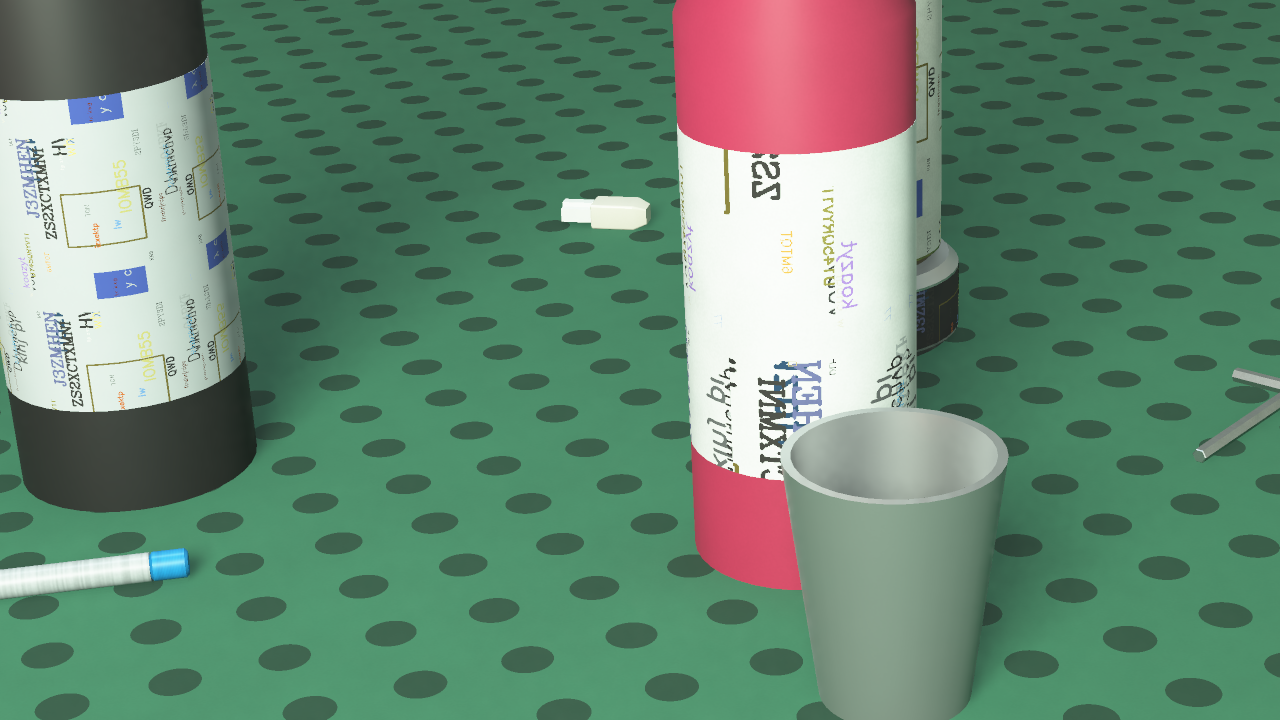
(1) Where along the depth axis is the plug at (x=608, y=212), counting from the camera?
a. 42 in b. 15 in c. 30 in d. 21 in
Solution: a
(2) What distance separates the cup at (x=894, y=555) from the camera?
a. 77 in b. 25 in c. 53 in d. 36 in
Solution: b
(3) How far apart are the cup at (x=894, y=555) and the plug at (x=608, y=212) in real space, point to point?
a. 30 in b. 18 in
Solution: b
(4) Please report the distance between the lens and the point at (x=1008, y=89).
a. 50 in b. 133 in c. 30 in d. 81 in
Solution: a
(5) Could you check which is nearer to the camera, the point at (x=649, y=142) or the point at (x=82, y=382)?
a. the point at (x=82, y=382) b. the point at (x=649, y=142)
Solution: a
